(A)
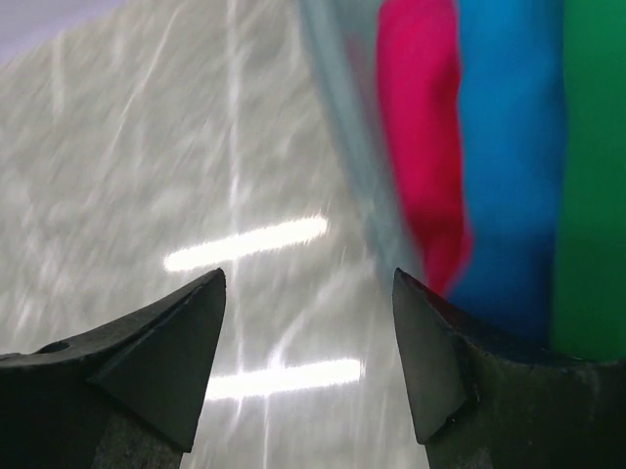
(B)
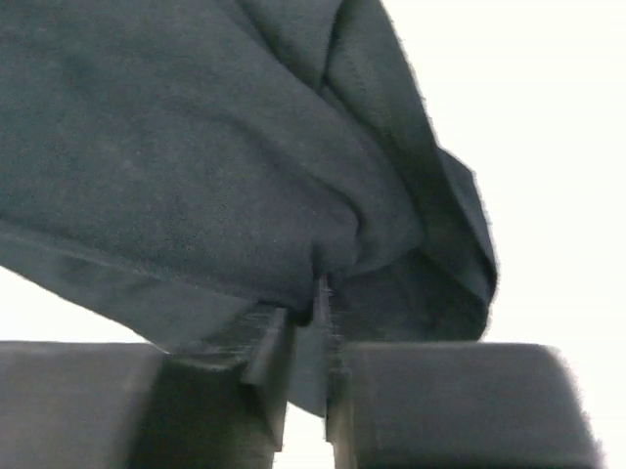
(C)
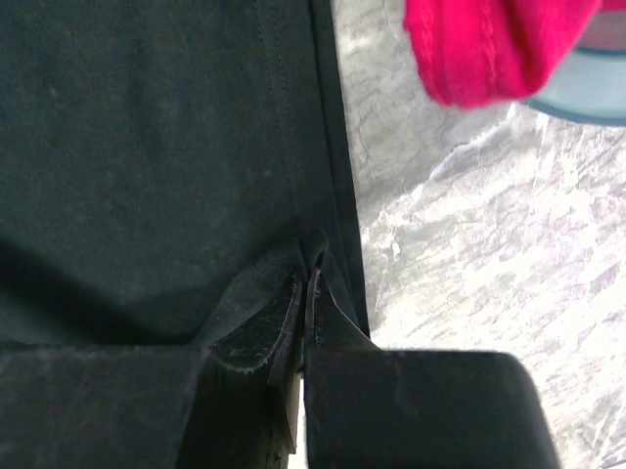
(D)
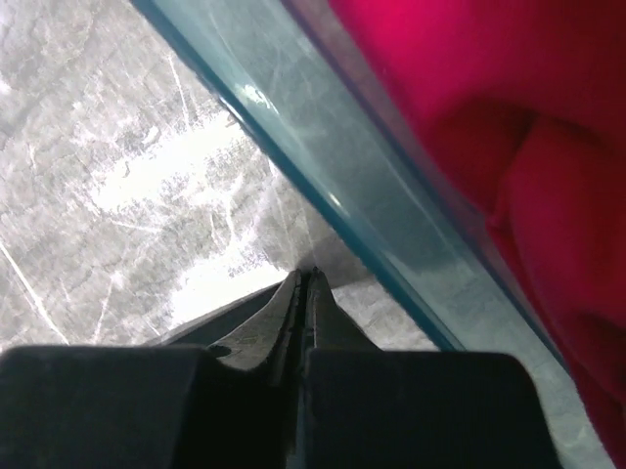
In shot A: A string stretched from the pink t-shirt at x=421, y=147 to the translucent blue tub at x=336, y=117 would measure 9.5 cm.
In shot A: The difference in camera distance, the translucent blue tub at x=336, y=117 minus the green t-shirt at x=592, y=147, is 14.2 cm.
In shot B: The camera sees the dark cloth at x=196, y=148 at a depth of 12.6 cm.
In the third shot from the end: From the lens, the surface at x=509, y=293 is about 18.6 cm away.
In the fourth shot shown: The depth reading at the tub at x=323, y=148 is 12.8 cm.
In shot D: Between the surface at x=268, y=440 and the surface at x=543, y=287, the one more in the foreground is the surface at x=268, y=440.
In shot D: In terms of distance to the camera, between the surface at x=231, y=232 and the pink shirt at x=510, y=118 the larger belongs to the surface at x=231, y=232.
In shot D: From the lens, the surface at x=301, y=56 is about 11.6 cm away.
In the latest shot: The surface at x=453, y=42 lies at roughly 10.2 cm from the camera.
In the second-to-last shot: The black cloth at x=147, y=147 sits 15.0 cm from the camera.
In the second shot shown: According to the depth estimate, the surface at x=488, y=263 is 15.9 cm from the camera.
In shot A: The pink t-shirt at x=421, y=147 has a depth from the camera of 15.6 cm.
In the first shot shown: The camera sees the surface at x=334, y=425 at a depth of 25.6 cm.
